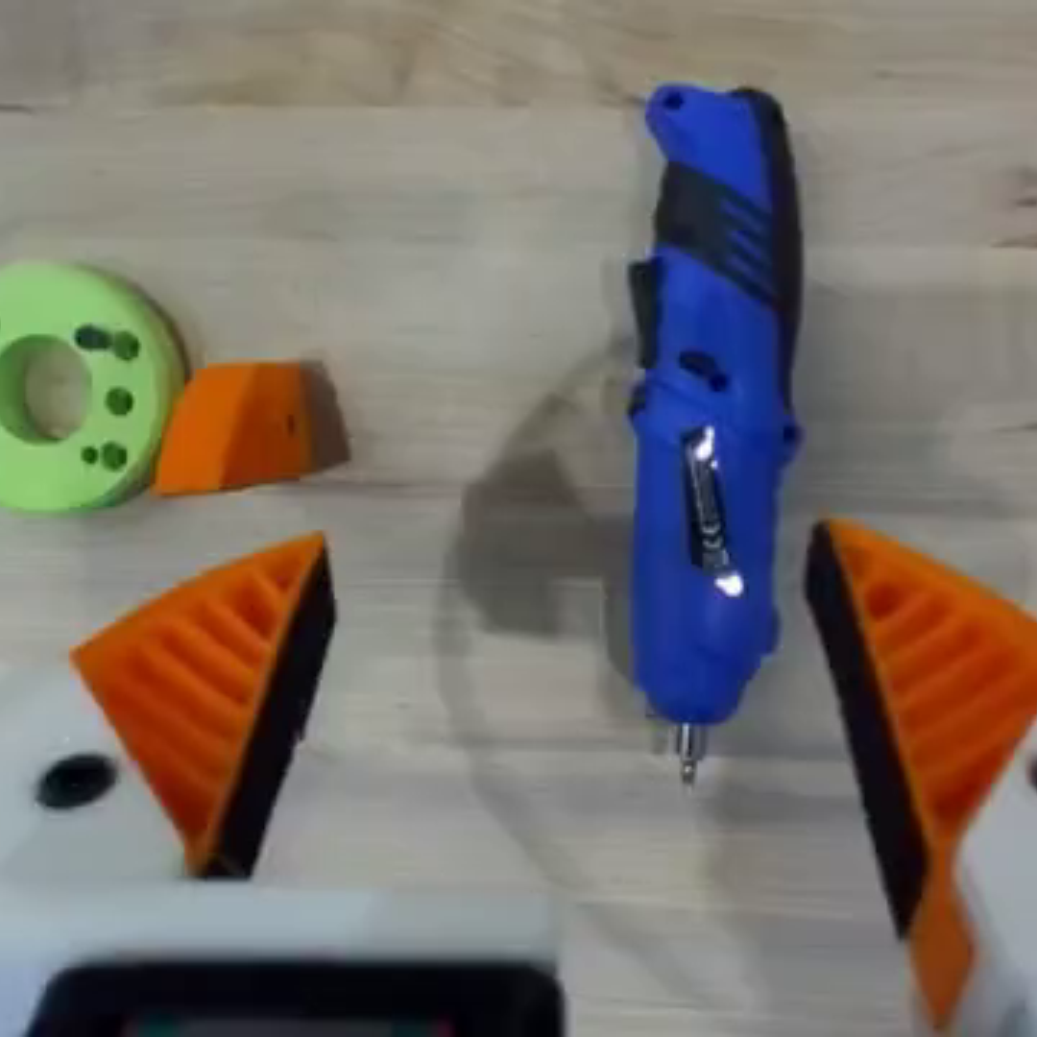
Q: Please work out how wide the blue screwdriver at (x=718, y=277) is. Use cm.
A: 5.3 centimeters
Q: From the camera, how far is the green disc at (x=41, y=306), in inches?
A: 14.3 inches
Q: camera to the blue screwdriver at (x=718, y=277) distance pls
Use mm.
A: 325 millimeters
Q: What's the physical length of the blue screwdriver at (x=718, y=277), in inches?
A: 7.7 inches
